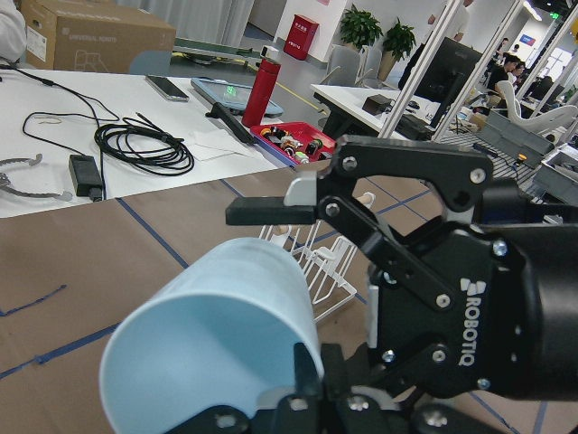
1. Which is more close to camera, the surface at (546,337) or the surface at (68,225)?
the surface at (546,337)
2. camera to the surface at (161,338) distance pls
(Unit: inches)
6.9 inches
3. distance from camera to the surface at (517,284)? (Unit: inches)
6.2 inches
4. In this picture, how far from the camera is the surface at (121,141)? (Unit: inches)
39.4 inches
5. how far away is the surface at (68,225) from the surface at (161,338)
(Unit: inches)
20.4 inches
